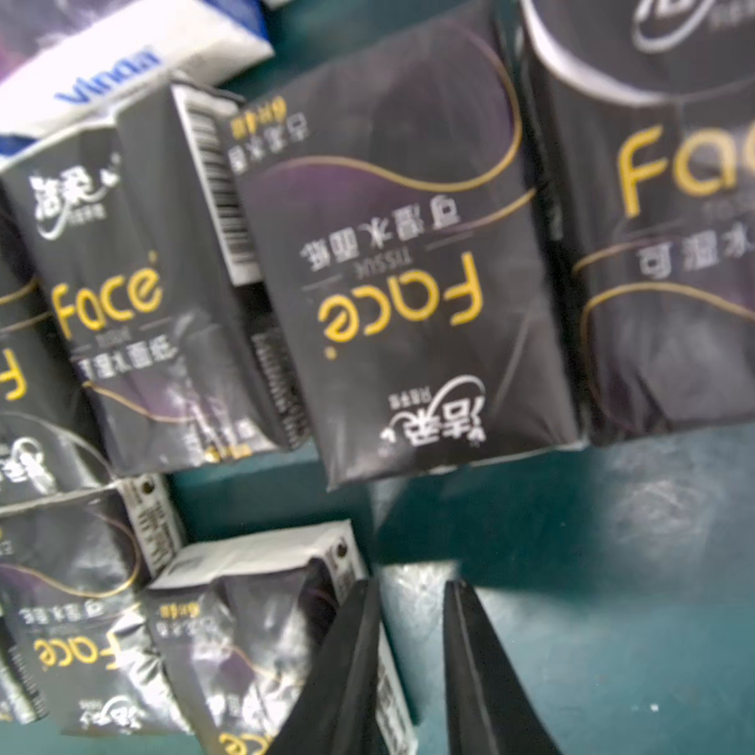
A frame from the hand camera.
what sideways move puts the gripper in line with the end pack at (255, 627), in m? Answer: left 0.030 m
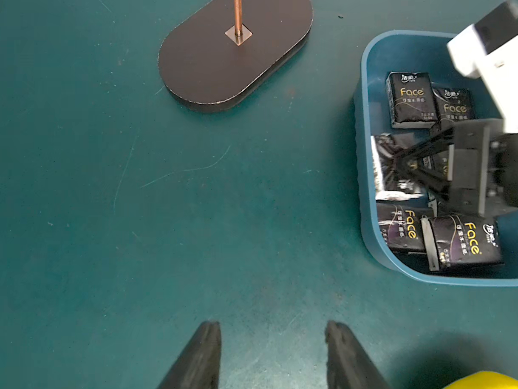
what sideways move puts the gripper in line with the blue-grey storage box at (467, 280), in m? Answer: right 0.157 m
